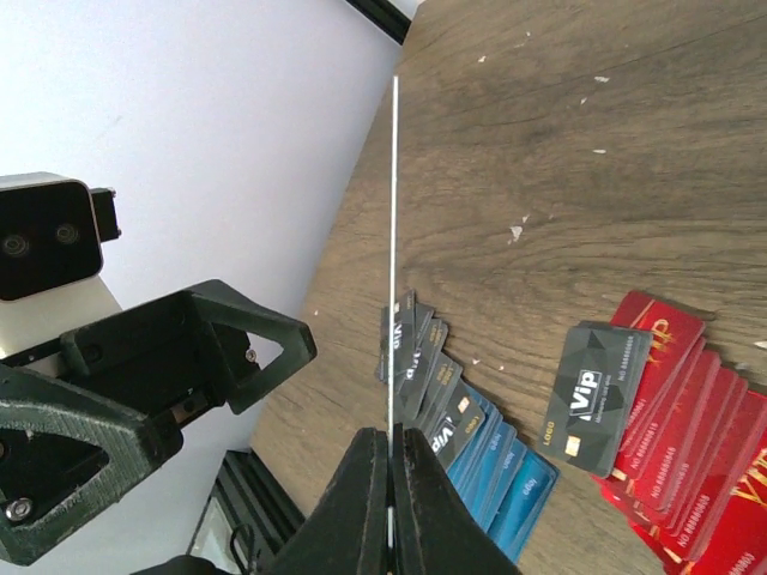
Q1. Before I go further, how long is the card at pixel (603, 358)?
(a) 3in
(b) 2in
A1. (a) 3in

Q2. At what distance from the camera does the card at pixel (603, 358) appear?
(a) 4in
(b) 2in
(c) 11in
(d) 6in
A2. (c) 11in

